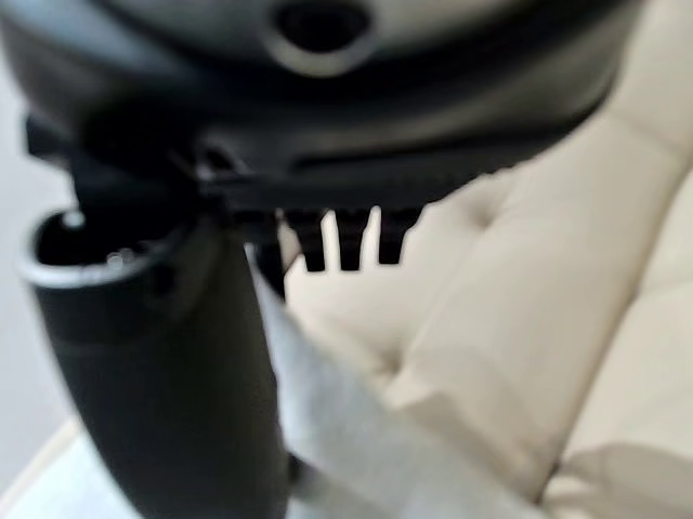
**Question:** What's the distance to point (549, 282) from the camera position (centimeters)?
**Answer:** Maybe 41.6cm.

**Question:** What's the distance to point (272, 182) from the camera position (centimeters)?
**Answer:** Maybe 6.5cm.

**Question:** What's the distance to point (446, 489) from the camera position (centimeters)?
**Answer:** Maybe 17.8cm.

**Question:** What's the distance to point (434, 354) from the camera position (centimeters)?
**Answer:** Maybe 40.3cm.

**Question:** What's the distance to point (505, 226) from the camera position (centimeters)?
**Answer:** Maybe 45.6cm.

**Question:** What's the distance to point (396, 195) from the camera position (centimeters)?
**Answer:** Maybe 7.3cm.

